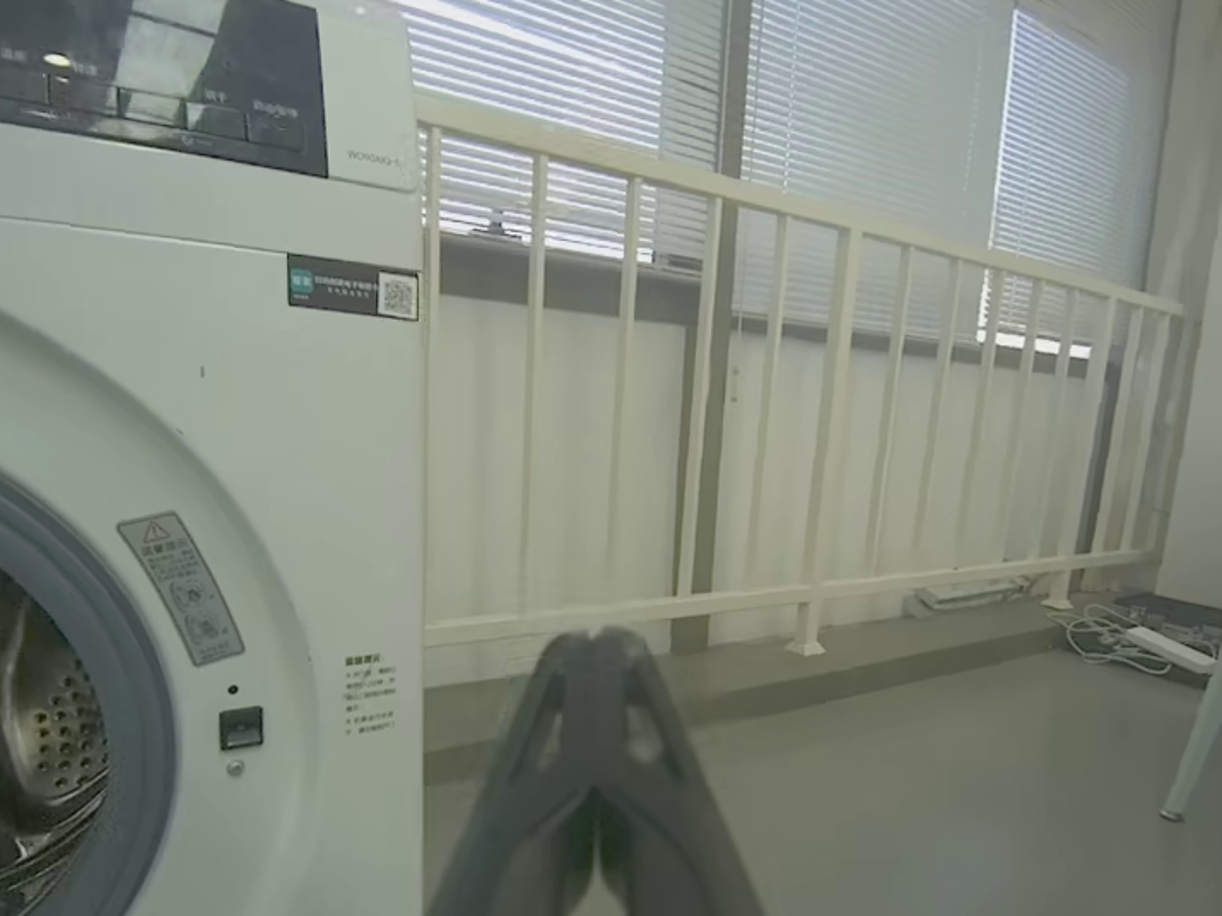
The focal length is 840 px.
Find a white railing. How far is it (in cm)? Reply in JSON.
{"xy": [1053, 310], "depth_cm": 200.3}
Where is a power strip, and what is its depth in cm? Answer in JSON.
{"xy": [1168, 648], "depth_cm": 194.3}
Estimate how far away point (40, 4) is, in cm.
32.7
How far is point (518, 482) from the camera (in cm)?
140.8
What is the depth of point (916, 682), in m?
1.84
